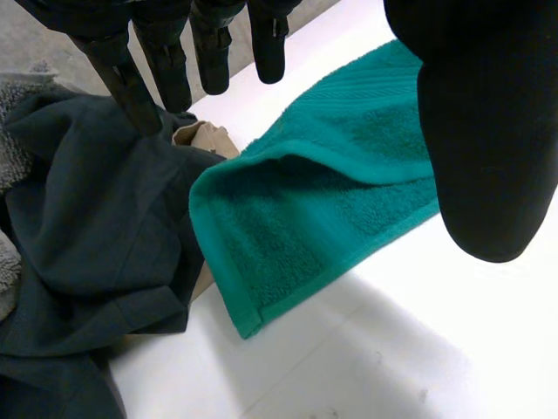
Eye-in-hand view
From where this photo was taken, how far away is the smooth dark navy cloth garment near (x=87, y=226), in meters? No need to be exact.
That's 0.22m.
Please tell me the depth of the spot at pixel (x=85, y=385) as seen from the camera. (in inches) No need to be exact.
The spot at pixel (x=85, y=385) sits about 8in away.
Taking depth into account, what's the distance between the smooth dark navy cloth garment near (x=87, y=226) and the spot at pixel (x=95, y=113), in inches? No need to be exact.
~3in
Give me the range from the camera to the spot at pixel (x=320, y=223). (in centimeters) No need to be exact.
It's about 23cm away.
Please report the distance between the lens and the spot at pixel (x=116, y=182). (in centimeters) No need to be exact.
About 24cm.
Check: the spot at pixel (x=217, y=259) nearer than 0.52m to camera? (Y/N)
Y
